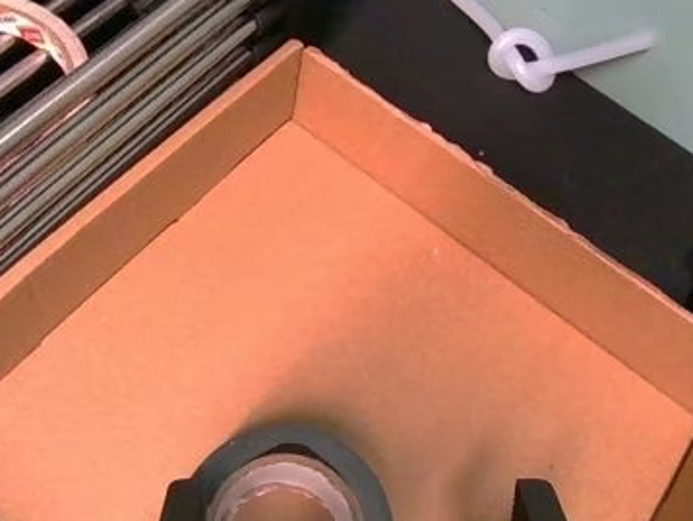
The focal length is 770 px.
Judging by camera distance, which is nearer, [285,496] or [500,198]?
[285,496]

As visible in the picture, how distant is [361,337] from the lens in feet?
0.862

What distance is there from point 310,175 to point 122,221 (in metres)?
0.079

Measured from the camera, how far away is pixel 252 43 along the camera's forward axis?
0.274 m

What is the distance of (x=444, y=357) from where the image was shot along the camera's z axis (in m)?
0.264

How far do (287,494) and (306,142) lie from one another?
0.136 meters

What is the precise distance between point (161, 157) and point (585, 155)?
0.576 ft

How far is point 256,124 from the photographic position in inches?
11.01

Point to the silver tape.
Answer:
(341, 475)

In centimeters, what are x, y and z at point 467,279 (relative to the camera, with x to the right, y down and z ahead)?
(4.4, 0.7, 28.0)

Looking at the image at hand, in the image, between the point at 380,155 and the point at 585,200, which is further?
the point at 585,200

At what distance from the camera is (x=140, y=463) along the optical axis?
231mm

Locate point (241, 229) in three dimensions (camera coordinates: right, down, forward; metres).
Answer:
(-0.038, -0.011, 0.276)

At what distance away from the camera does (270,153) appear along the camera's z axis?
29.5 centimetres

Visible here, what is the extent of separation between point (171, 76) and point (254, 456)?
121 millimetres

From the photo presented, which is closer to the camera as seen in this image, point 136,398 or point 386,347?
point 136,398

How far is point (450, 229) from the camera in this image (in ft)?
0.936

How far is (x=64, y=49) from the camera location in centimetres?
27.6
